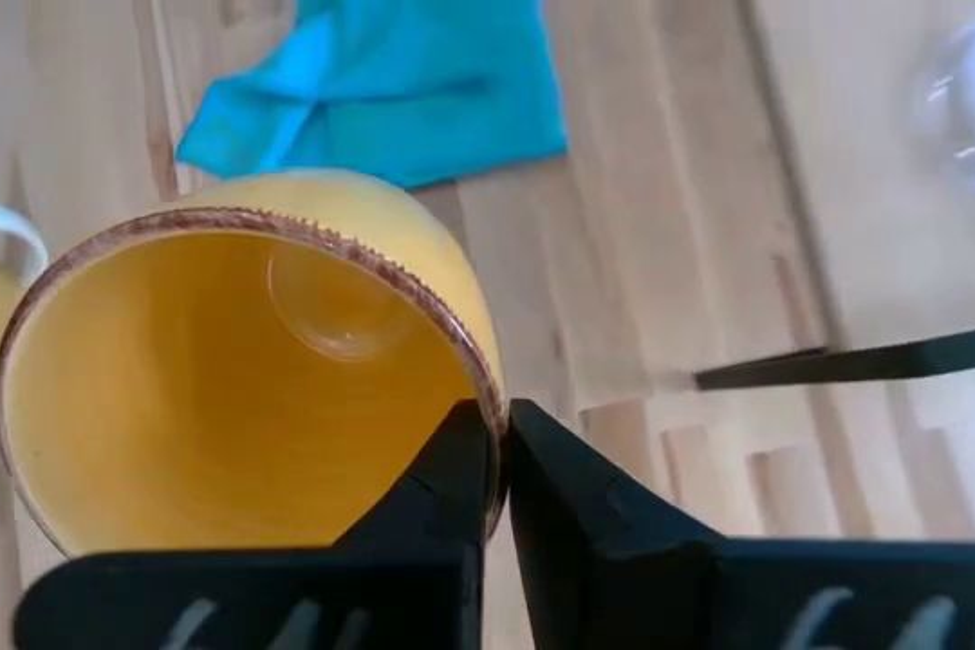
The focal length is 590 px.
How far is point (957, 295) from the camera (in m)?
0.204
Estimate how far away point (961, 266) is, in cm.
20.5
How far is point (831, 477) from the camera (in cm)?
34.1
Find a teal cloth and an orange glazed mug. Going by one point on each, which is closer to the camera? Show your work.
Teal cloth: pixel (403, 91), depth ≈ 35.3 cm
Orange glazed mug: pixel (246, 349), depth ≈ 14.1 cm
Depths: 14.1 < 35.3
Answer: orange glazed mug
